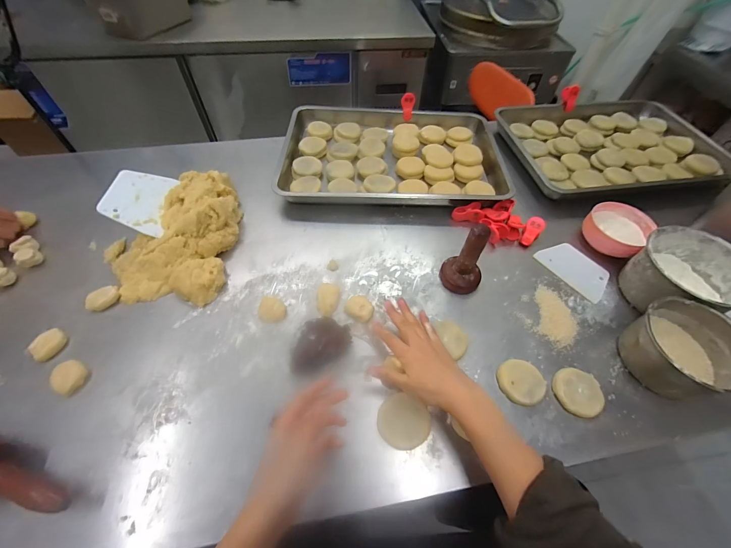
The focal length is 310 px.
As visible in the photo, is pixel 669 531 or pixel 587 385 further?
pixel 669 531

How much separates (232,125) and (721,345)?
1.944 metres

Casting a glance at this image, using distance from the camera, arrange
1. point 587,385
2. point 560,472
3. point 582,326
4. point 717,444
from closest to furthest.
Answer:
point 560,472 < point 587,385 < point 582,326 < point 717,444

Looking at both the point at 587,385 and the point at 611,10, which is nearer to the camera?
the point at 587,385

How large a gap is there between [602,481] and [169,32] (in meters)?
2.574

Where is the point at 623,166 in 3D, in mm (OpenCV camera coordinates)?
(604, -251, 722)

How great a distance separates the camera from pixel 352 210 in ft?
2.116

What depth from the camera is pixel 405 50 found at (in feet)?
4.334

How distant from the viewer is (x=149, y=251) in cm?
51.9

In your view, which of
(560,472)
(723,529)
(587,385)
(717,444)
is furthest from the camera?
(717,444)

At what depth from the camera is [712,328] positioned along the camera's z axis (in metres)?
0.446

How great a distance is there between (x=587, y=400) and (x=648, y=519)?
124.0cm

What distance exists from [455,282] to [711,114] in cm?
171.6

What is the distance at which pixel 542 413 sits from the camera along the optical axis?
1.383 feet

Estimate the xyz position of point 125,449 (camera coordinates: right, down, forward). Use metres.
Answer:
(-0.298, 0.217, 0.383)

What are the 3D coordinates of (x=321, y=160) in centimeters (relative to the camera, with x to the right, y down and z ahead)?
(-10.6, -27.3, 74.3)

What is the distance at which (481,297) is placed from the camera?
1.712 ft

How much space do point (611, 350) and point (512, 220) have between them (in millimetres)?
269

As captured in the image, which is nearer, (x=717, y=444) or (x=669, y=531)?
(x=669, y=531)

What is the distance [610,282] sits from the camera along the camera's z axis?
1.793 ft

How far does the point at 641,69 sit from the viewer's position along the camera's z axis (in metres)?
1.322

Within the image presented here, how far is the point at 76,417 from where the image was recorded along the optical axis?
404 mm

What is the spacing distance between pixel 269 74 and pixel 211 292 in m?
1.617
